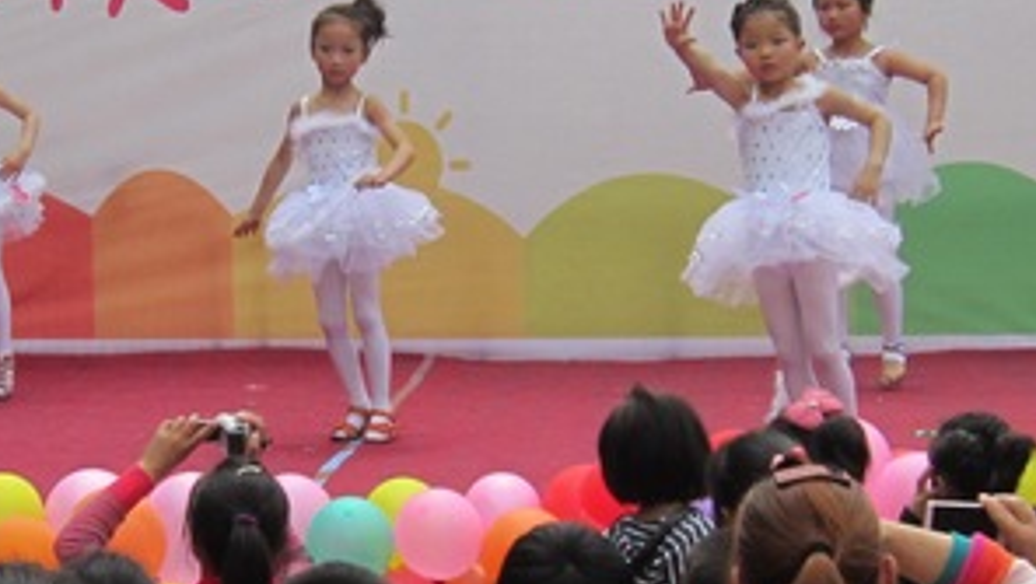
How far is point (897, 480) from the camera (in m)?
4.00
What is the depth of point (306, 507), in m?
4.23
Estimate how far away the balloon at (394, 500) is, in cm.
431.6
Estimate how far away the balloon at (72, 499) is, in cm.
434.4
